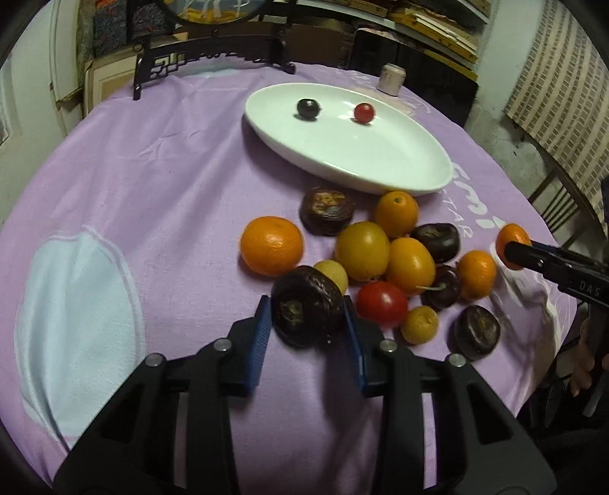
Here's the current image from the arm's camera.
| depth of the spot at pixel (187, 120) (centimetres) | 24.0 |
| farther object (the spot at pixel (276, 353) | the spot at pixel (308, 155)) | spot at pixel (308, 155) |
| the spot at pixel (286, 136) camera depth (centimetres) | 23.4 |
